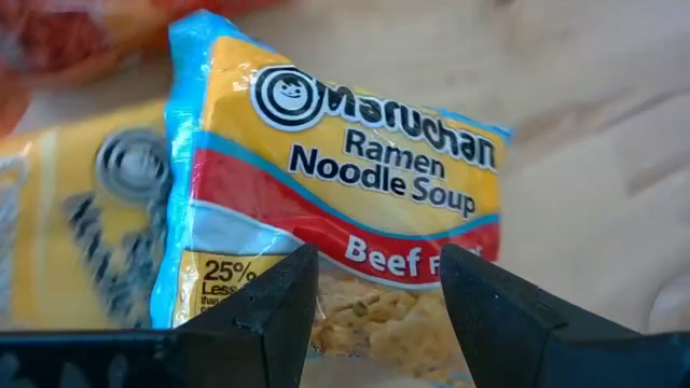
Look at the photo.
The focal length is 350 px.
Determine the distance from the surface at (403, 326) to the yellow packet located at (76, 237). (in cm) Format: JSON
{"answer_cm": 10.3}
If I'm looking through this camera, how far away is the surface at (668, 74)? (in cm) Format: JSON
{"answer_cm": 20.5}
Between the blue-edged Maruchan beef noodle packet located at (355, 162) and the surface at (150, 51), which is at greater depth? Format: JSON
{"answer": "surface at (150, 51)"}
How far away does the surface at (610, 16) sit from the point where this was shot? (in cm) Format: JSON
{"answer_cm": 19.1}
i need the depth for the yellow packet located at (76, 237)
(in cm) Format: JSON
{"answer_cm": 10.1}
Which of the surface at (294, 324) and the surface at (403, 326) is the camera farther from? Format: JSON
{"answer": "surface at (403, 326)"}
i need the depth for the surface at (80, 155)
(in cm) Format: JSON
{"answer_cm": 10.3}
